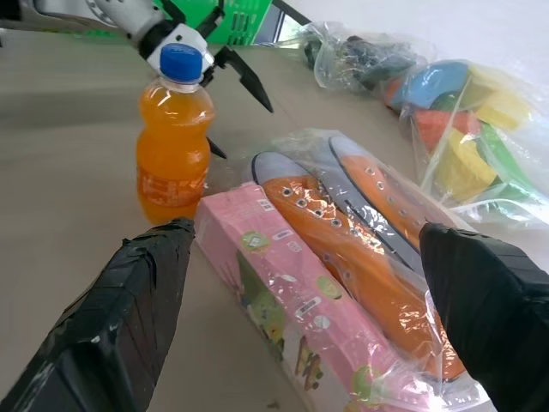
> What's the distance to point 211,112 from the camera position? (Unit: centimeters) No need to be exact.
Its depth is about 25cm.
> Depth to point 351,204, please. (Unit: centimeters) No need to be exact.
It's about 30cm away.
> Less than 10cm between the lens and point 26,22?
no
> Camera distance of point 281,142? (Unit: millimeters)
I'd say 416mm.
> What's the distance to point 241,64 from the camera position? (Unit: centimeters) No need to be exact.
The camera is 37cm from point 241,64.
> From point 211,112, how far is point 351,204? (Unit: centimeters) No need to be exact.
About 14cm, straight-line.
